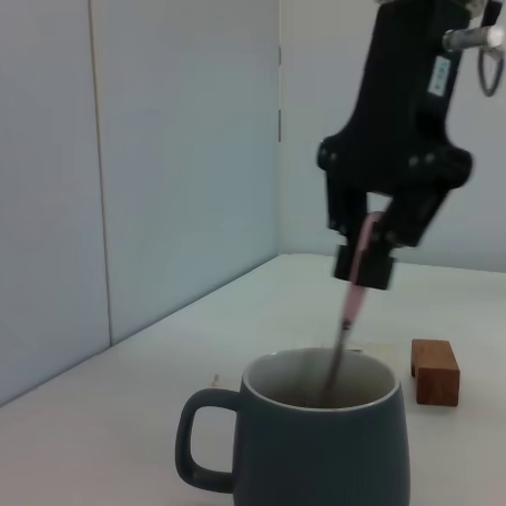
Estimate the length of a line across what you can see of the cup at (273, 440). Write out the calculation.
True size ≈ 12.3 cm
Edges: (175, 440), (407, 440)
Size in the image = 407 − 175 = 232 px
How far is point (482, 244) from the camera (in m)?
0.899
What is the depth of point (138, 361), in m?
0.602
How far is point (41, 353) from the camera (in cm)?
55.8
